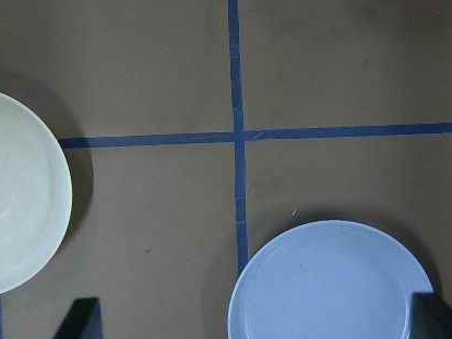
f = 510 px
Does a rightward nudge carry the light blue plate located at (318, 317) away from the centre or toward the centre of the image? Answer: away from the centre
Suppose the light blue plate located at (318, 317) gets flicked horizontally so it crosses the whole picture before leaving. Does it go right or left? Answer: left
